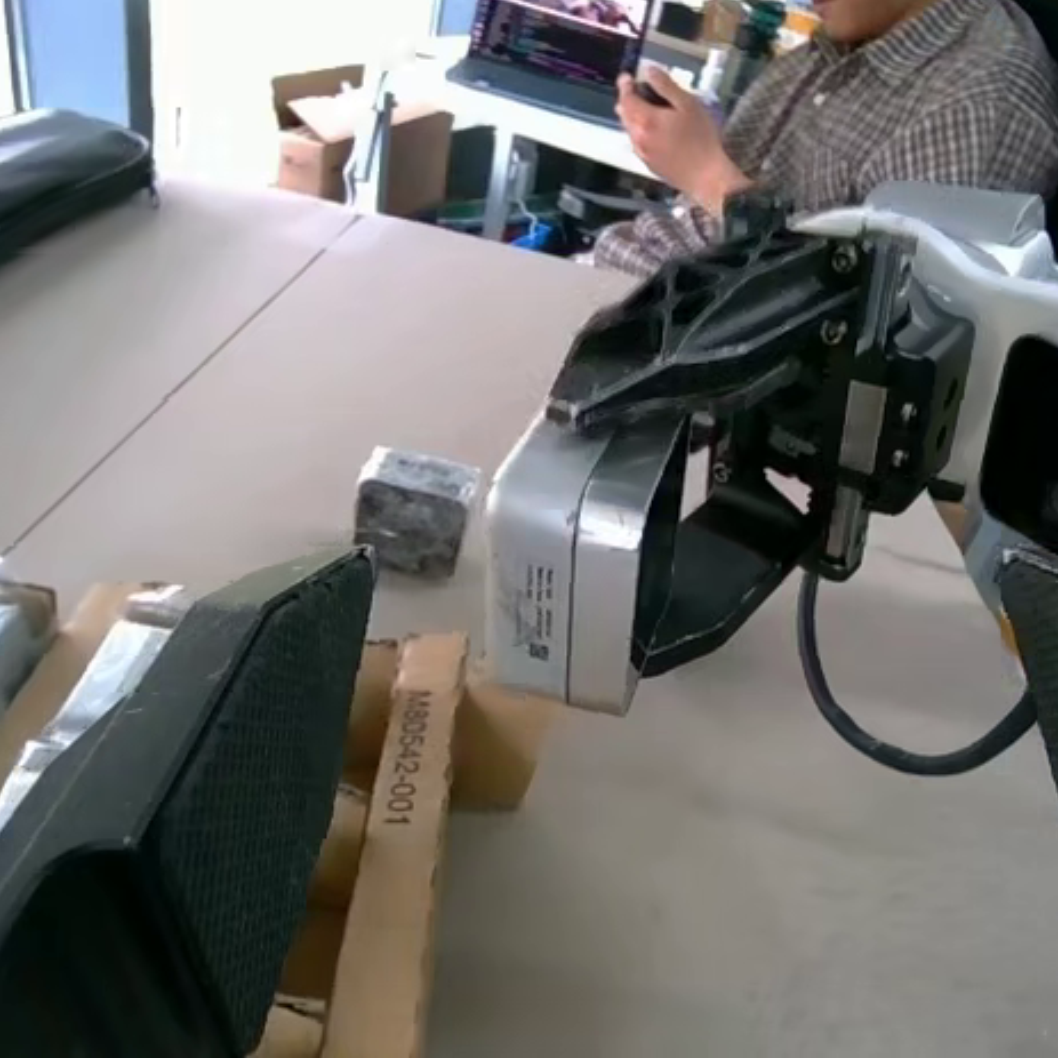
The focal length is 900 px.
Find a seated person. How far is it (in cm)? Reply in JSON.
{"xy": [896, 78], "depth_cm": 90.1}
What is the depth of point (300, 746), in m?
0.079
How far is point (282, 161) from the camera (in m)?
1.395
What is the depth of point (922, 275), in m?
0.180
